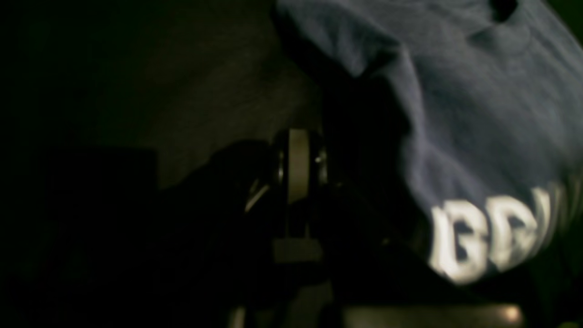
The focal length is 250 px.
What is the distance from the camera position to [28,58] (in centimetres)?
10.8

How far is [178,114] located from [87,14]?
0.218ft

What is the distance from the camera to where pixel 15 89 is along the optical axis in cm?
10.5

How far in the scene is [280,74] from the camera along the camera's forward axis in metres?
0.145

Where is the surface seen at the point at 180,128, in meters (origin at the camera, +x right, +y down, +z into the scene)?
(-0.057, -0.019, 0.122)

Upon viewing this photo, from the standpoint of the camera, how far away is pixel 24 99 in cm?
10.5

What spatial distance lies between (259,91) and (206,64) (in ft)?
0.102

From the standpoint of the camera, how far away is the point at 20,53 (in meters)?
0.108

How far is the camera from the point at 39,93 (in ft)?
0.352

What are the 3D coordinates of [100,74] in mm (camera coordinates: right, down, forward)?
(-93, -44, 116)

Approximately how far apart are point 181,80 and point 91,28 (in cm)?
4.8

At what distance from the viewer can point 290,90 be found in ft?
0.476

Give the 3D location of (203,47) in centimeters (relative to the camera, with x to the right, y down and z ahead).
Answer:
(-5.0, -6.5, 13.4)

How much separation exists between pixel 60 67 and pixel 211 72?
0.066 meters

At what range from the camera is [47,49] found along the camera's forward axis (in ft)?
0.366

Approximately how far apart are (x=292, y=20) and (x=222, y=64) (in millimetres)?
52

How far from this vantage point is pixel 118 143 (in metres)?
0.113
